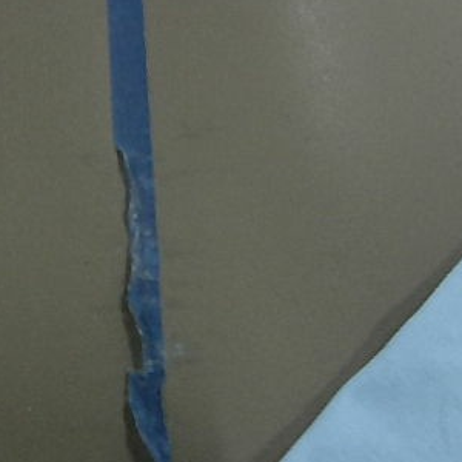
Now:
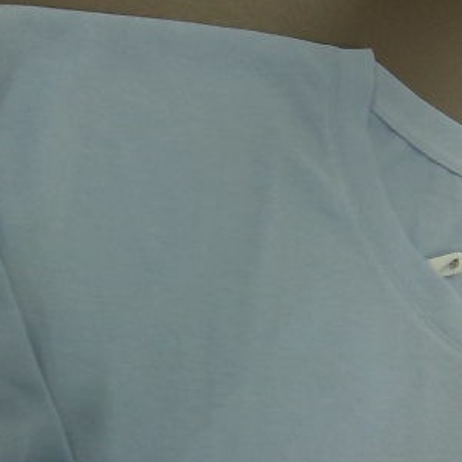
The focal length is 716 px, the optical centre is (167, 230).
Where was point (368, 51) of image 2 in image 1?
out of view
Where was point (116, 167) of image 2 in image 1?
out of view
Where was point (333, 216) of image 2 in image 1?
out of view
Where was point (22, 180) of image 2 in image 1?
out of view
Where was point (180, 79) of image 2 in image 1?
out of view
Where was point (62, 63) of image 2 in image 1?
out of view
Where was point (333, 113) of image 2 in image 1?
out of view
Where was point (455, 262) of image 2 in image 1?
out of view
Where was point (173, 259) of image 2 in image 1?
out of view
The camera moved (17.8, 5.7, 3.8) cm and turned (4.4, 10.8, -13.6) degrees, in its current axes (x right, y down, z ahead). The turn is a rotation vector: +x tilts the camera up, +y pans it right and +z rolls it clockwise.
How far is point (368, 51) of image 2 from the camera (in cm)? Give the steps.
Match in image 1: out of view, so can't triangulate
Depth ≈ 29.5 cm
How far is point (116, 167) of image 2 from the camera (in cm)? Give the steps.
Match in image 1: out of view, so can't triangulate
Depth ≈ 23.0 cm
